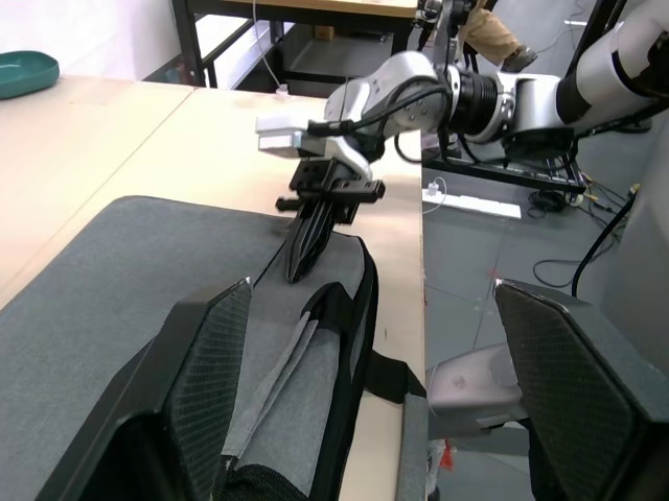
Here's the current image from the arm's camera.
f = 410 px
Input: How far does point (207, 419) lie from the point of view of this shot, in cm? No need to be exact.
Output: 7 centimeters
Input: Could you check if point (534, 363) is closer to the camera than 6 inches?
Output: yep
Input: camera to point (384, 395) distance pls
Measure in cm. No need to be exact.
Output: 31 centimeters
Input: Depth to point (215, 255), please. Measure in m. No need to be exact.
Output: 0.37 meters
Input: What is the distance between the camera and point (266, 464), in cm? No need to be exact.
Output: 24 centimeters
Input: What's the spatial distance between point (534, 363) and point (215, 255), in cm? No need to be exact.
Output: 32 centimeters
